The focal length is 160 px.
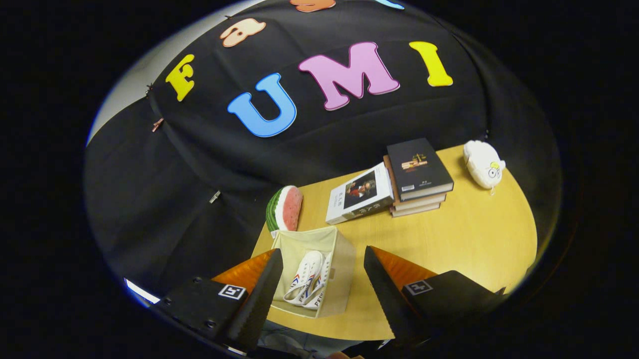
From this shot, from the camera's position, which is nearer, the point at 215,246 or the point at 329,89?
the point at 329,89

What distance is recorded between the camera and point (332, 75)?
21.95 inches

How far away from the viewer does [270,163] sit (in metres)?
0.89

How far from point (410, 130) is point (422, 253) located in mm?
625

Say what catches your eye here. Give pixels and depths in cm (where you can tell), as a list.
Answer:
- wooden table [464,239]
- beige fabric storage box [339,259]: 35.2 cm
- white book [359,194]: 53.8 cm
- watermelon-slice toy [285,208]: 63.5 cm
- white plush toy [484,164]

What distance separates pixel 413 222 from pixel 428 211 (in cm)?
6.9

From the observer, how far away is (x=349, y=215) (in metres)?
0.53

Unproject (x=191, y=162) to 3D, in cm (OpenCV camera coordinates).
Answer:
(-87.7, -14.7, 86.5)

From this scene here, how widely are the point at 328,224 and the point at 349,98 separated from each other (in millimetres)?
609

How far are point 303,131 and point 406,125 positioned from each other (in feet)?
1.64

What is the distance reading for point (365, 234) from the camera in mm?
496

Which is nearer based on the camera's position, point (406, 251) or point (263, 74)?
point (406, 251)

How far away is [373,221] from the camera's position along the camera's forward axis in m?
0.52

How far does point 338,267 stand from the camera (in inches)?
13.26

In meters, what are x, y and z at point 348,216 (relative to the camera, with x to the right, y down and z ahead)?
(0.100, 0.145, 0.540)

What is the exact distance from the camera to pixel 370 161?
2.697ft

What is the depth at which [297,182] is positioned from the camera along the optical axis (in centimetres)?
95.3

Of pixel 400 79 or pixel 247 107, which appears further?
pixel 247 107
